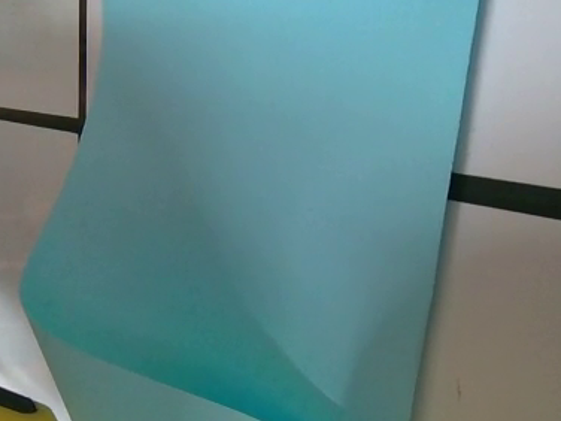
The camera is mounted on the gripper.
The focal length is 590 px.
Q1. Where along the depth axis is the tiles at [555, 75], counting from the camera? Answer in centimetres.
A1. Maybe 7.5 centimetres.

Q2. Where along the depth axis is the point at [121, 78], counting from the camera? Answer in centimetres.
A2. Maybe 14.3 centimetres.

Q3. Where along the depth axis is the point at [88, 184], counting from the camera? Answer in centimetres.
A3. Maybe 15.5 centimetres.

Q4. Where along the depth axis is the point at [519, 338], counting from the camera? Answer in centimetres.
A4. Maybe 7.9 centimetres.

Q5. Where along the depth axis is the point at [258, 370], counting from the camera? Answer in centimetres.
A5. Maybe 11.4 centimetres.

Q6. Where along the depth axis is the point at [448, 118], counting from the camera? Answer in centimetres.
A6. Maybe 8.6 centimetres.

